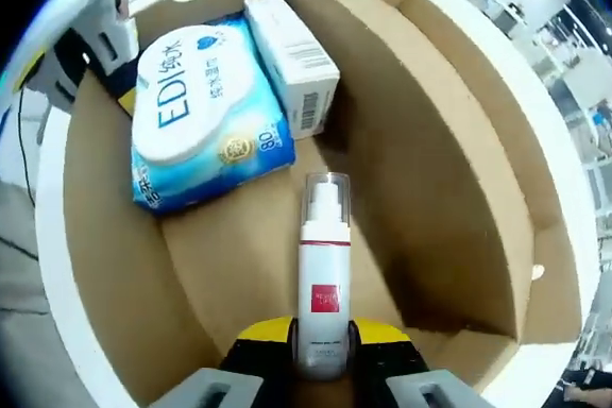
The wipes pack near (199, 108) — depth? [inches]
3.4
Set the gripper width for the white pump bottle near (321, 268): how wide is it? [inches]
0.9
